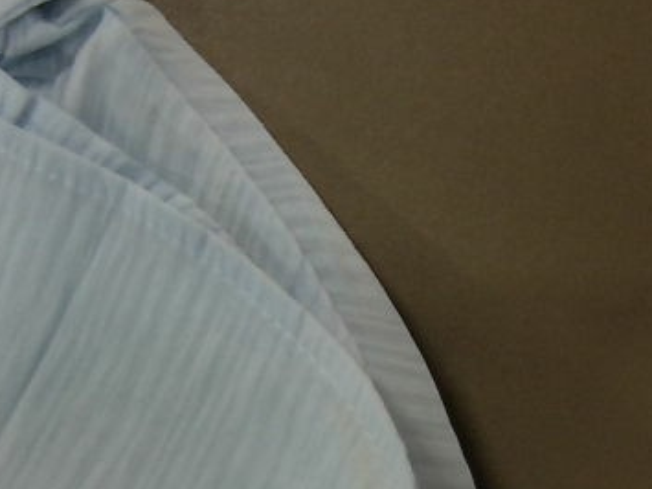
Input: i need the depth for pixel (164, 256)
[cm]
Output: Approximately 19.1 cm.
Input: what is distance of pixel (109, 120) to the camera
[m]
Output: Approximately 0.195 m.
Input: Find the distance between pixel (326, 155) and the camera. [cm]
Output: Approximately 19.0 cm.
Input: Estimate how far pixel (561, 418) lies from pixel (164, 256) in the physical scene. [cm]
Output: Approximately 9.3 cm.
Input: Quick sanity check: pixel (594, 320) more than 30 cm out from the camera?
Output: No.
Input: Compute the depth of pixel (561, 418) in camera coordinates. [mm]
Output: Approximately 178 mm.
